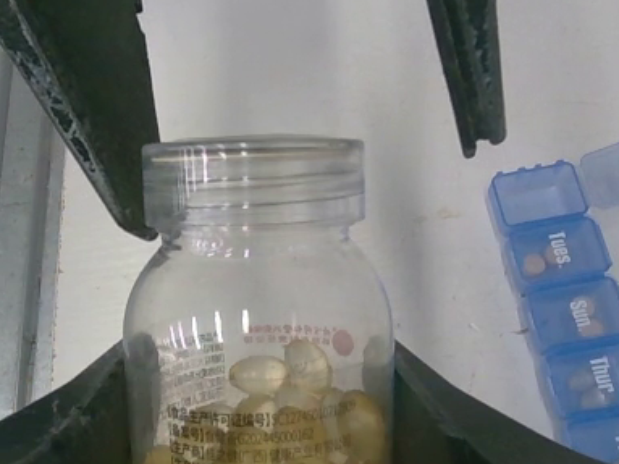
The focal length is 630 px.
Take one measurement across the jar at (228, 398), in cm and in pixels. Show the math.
Physical size ≈ 4.7 cm
Edge pixels: (130, 398), (390, 398)
Apparent size = 390 - 130 = 260 px
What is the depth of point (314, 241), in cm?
10.3
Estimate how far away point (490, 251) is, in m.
0.301
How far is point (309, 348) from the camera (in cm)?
10.2
